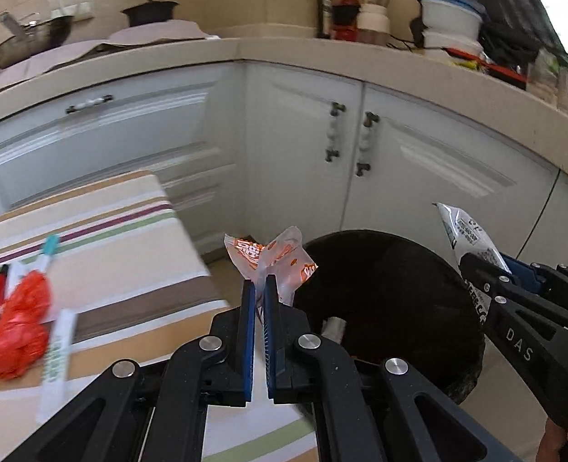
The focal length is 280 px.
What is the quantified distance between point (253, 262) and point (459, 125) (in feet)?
1.158

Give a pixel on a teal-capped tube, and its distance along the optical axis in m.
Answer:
(48,252), 0.214 m

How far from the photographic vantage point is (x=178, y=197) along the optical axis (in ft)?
2.564

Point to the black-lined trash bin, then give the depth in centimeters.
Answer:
[401, 304], 40.2 centimeters

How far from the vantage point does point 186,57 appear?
0.546 meters

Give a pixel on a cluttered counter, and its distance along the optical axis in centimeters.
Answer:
[300, 49], 46.0 centimeters

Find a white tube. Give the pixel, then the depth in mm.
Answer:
(57, 350), 138 mm

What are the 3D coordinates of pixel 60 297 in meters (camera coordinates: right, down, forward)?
(-0.198, 0.063, 0.186)

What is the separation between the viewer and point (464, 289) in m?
0.315

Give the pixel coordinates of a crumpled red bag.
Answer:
(16, 332)

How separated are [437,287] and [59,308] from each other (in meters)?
0.453

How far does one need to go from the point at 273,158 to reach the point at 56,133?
22.30 inches

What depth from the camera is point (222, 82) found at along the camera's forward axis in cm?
65.8

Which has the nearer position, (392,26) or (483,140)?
(483,140)

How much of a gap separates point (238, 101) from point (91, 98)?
403 millimetres

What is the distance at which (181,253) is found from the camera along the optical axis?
0.802 ft

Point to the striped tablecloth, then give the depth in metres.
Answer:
(118, 259), 0.232 metres

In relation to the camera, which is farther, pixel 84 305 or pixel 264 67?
pixel 264 67

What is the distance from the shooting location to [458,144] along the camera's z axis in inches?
12.88

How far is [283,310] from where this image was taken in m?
0.101

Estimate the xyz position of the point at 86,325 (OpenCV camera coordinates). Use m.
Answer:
(-0.153, 0.077, 0.171)

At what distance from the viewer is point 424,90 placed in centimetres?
31.2

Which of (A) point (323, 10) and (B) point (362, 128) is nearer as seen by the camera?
(B) point (362, 128)
